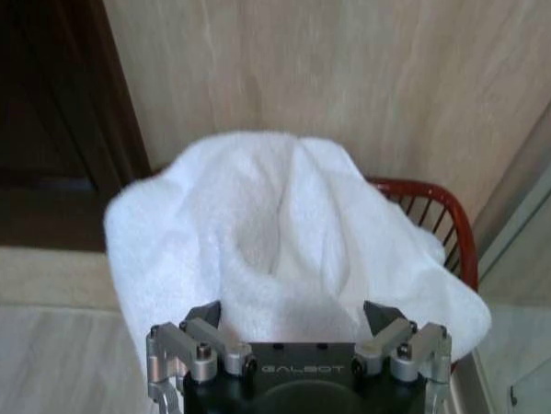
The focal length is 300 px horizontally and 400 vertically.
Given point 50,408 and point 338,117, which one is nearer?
point 338,117

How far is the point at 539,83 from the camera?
36.0 cm

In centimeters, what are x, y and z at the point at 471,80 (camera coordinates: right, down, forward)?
(24.3, -11.7, 36.3)

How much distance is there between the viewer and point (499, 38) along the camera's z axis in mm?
334

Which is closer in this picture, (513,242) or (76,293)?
(513,242)

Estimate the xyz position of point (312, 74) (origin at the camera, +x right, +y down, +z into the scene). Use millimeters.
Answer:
(45, -122, 364)

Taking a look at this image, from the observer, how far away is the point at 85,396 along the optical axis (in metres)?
0.64

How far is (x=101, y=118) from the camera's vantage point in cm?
37.6

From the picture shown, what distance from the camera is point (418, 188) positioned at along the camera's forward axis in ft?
1.35

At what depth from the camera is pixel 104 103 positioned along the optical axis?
361 millimetres

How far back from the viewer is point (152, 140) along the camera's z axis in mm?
426

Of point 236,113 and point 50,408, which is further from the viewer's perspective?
point 50,408

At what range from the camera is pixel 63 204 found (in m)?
0.69

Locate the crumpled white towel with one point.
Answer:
(284,234)

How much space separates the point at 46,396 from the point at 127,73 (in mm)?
600

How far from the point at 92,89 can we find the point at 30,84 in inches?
10.02

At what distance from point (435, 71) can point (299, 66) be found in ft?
0.54

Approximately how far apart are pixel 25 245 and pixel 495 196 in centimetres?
106.0
